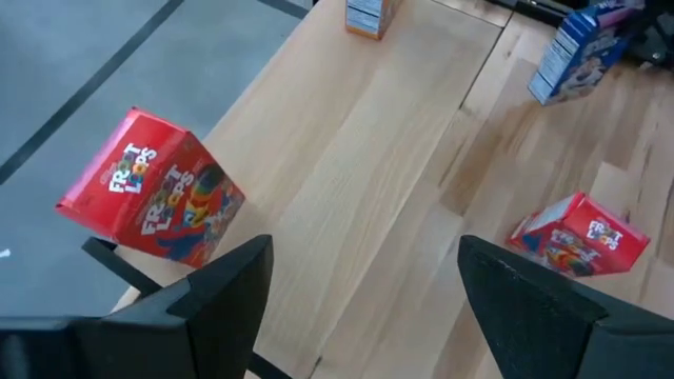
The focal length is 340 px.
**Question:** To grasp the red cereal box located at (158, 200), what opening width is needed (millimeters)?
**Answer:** I'd say 73 mm.

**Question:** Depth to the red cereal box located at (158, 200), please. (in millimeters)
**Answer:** Depth: 196 mm.

